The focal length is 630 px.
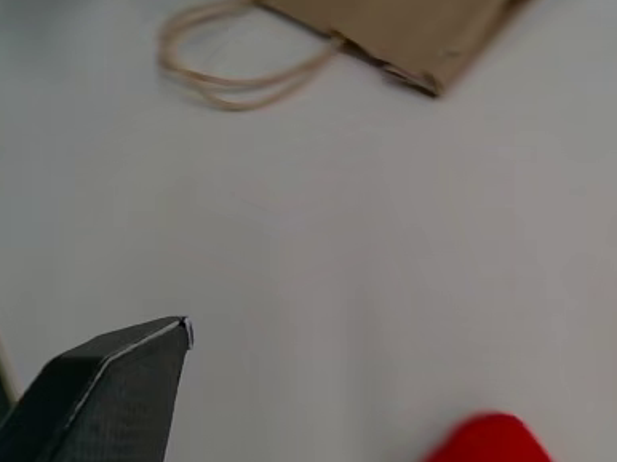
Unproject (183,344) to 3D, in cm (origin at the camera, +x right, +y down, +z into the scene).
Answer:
(-2.0, 1.8, 10.3)

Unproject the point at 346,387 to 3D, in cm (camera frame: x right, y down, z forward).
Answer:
(1.5, 6.4, 25.4)

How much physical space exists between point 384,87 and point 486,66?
66 millimetres

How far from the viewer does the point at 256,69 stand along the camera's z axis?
387 mm

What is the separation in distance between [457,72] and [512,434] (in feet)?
0.753

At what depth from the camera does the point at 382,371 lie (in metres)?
0.257

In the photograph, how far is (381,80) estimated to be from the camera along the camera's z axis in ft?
1.230

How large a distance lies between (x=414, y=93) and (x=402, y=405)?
7.60 inches

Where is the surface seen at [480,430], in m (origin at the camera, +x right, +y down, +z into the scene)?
(0.058, 0.068, 0.206)

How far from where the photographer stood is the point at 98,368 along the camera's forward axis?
0.073 meters

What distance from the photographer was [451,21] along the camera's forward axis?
385mm

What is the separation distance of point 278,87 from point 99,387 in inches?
12.66

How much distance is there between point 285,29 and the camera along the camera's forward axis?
41.0cm

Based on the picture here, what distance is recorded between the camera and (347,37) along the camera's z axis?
392 mm

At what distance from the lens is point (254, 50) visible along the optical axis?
15.68 inches

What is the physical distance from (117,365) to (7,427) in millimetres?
14

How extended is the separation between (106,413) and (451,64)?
33.2cm

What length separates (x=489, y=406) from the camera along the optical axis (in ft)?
0.784
